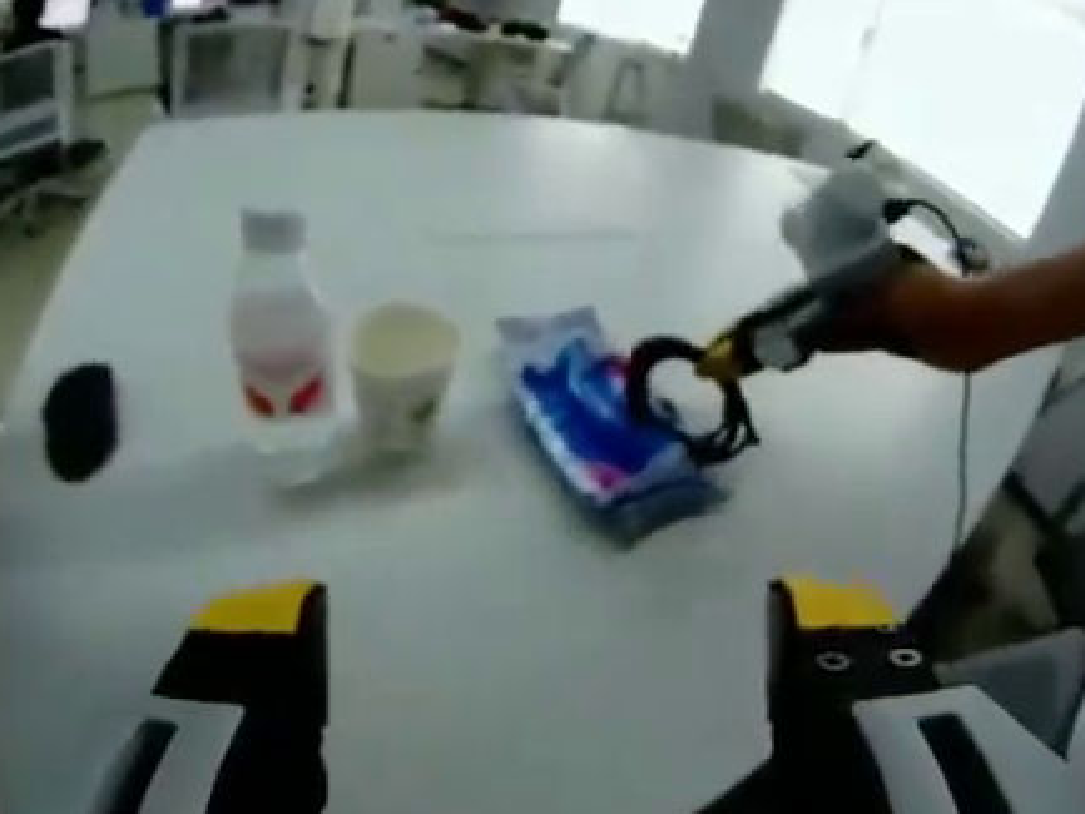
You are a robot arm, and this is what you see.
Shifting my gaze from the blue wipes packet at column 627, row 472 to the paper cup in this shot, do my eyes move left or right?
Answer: Left
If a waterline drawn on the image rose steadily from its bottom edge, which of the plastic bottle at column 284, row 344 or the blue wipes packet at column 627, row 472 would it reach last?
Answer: The plastic bottle
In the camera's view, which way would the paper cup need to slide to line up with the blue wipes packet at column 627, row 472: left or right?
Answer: Right
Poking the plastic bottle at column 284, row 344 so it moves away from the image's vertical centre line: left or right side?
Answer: Right
